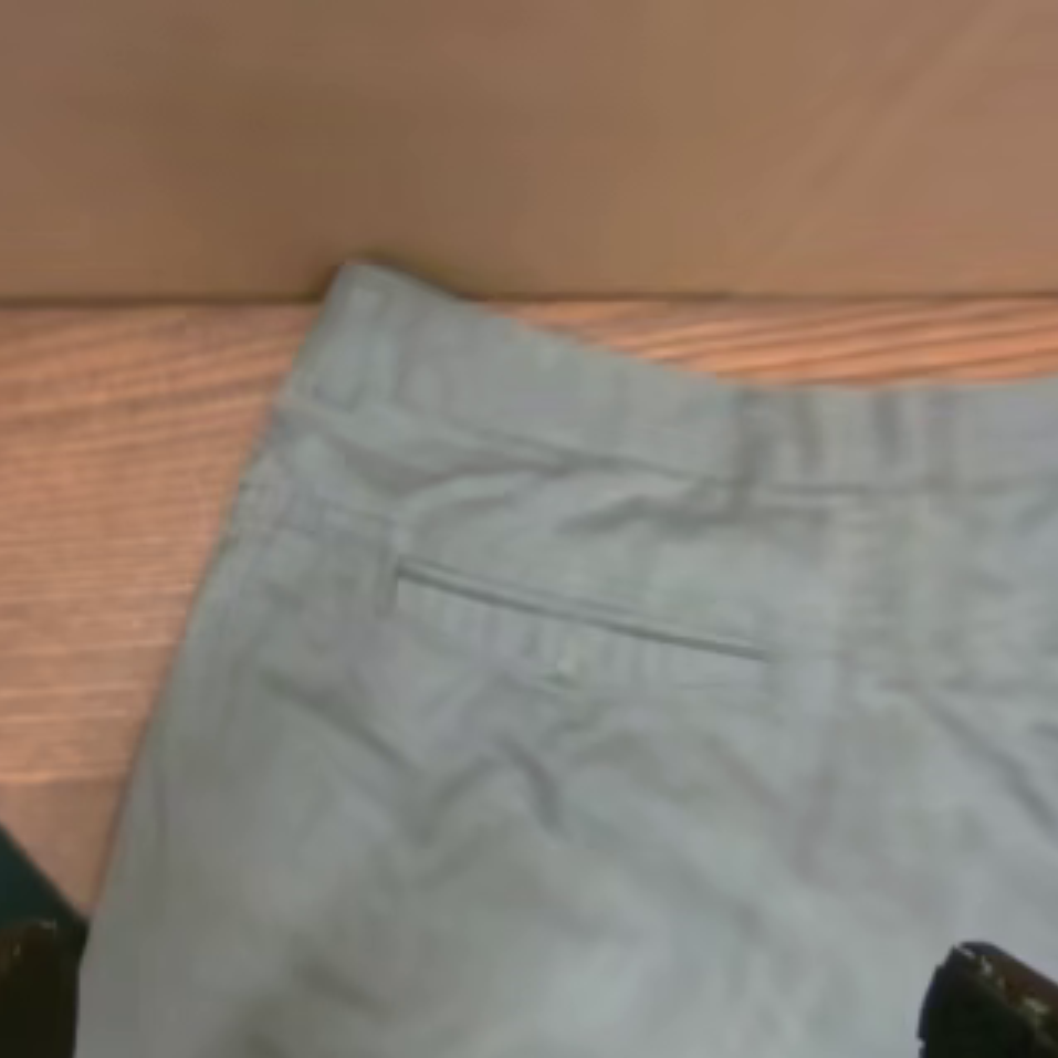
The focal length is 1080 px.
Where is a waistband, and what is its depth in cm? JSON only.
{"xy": [419, 353], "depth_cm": 39.5}
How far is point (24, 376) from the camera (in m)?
0.374
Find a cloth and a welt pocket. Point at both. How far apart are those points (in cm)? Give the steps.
Cloth: at (714, 691), depth ≈ 38.1 cm
Welt pocket: at (575, 641), depth ≈ 37.8 cm
Offset across the image ≈ 5.2 cm
Depth offset = 38.1 - 37.8 = 0.3 cm
Distance = √(offset across the image² + depth offset²) = √(5.2² + 0.3²) = 5.2 cm
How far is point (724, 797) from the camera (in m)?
0.372
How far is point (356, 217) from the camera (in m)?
0.334
